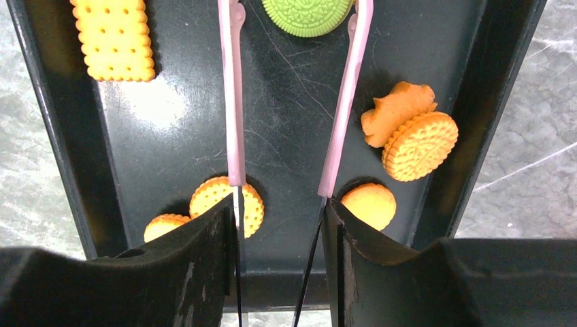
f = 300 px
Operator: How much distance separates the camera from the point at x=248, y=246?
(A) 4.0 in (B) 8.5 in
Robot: (B) 8.5 in
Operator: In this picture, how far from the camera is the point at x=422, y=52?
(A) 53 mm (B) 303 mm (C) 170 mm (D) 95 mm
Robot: (C) 170 mm
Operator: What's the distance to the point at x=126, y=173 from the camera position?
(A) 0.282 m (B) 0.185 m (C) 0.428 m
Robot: (B) 0.185 m
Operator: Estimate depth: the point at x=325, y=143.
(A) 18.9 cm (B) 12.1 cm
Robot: (A) 18.9 cm
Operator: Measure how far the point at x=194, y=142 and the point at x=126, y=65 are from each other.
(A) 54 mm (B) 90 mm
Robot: (A) 54 mm
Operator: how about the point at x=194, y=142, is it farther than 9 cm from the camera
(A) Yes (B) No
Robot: (A) Yes
